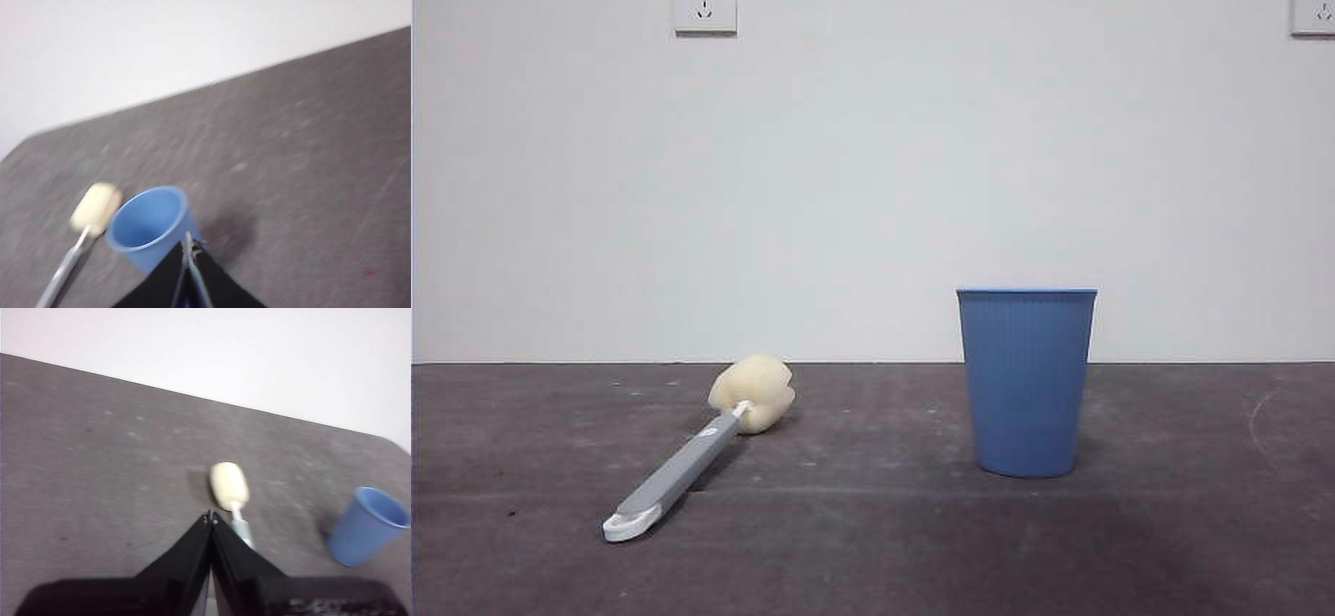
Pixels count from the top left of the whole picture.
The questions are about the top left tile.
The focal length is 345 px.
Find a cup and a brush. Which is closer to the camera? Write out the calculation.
Cup: at (147, 223), depth ≈ 38.1 cm
Brush: at (86, 223), depth ≈ 50.4 cm
Depths: 38.1 < 50.4
Answer: cup
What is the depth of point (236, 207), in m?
0.449
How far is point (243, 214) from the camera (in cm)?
43.3
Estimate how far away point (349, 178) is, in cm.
40.4
